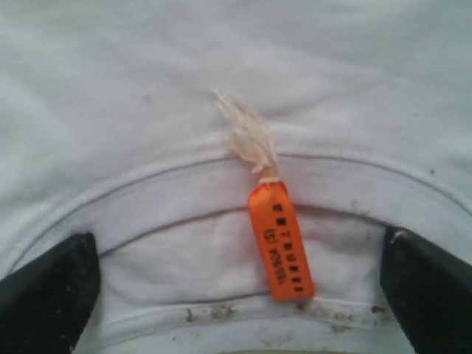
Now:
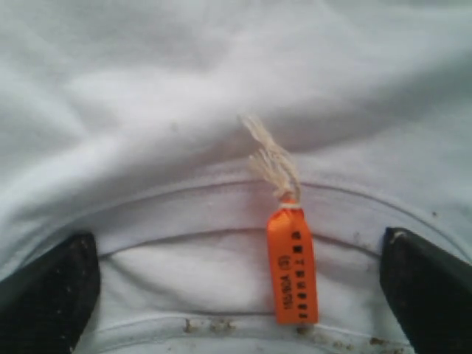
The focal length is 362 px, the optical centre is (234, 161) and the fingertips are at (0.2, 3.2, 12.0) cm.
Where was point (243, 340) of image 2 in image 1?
[245, 322]
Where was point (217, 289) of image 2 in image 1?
[215, 274]
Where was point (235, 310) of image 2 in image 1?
[235, 294]
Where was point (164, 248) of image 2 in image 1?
[161, 236]
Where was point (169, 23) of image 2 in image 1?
out of view
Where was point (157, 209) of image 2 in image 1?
[146, 194]
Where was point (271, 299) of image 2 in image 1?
[265, 276]
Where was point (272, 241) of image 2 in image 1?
[255, 217]
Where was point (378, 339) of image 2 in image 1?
[380, 307]
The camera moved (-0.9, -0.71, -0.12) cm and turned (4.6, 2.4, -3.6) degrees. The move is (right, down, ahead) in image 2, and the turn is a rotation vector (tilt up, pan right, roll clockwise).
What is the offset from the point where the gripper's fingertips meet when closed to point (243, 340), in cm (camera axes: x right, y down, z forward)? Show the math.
Match in image 1: (245, 322)
Lens distortion: small
Corrected for the turn = (245, 322) rotated by (-4.6, -2.4, 3.6) degrees = (218, 358)
Parallax in x = 218 - 243 = -25 px
Pixels from centre = 218 - 234 = -16 px
Depth = (focal length × move right - pixels from centre × move ahead) / parallax = (362 × (-0.9) - (-16) × (-0.12)) / (-25) = (-325.8 - 1.92) / (-25) = -327.72 / (-25) = 13.1 cm
Right of the camera = (x - centre x) × depth / focal length = (243 - 234) × 13.1 / 362 = 0.3 cm
Down from the camera = (y - centre y) × depth / focal length = (340 - 161) × 13.1 / 362 = 6.5 cm
From the fingertips = (right, down, depth) - fingertips = (0.3, 6.5, 13.1) - (0.2, 3.2, 12.0) = (0.1, 3.3, 1.1) cm
Would closing now pinch that exact spot? no
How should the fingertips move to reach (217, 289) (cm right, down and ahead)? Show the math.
Match in image 1: (215, 274)
Lens distortion: small
Corrected for the turn = (215, 274) rotated by (-4.6, -2.4, 3.6) degrees = (191, 305)
Parallax in x = 191 - 217 = -26 px
Pixels from centre = 191 - 234 = -43 px
Depth = (focal length × move right - pixels from centre × move ahead) / parallax = (362 × (-0.9) - (-43) × (-0.12)) / (-26) = (-325.8 - 5.16) / (-26) = -330.96 / (-26) = 12.7 cm
Right of the camera = (x - centre x) × depth / focal length = (217 - 234) × 12.7 / 362 = -0.6 cm
Down from the camera = (y - centre y) × depth / focal length = (289 - 161) × 12.7 / 362 = 4.5 cm
From the fingertips = (right, down, depth) - fingertips = (-0.6, 4.5, 12.7) - (0.2, 3.2, 12.0) = (-0.8, 1.3, 0.7) cm
Would closing now pinch that exact spot? maybe
